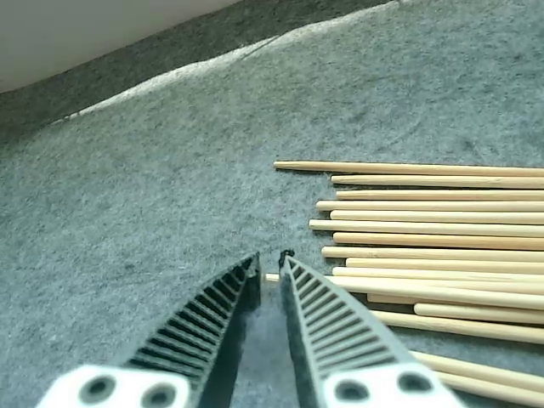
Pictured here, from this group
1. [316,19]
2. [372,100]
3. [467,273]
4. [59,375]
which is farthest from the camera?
[316,19]

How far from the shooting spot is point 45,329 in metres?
0.238

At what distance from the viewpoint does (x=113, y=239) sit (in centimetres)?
26.2

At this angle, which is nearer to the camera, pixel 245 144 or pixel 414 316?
pixel 414 316

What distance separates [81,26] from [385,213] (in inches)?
15.63

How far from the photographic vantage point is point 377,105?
250 millimetres

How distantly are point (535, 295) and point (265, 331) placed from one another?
0.381 ft

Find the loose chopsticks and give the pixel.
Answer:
[425, 230]

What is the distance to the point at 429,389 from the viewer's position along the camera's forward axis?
73mm

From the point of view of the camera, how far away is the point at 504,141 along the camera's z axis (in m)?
0.205

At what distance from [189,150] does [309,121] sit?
3.65 inches

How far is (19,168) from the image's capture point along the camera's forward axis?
357 mm

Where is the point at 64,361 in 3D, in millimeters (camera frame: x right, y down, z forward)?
(-119, 90, 220)

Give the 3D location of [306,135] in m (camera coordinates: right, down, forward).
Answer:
(0.023, -0.046, 0.256)

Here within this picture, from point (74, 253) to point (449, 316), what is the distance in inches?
9.35

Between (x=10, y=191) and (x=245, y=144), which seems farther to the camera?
(x=10, y=191)

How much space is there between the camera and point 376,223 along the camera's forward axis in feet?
0.650

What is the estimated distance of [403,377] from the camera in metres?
0.076
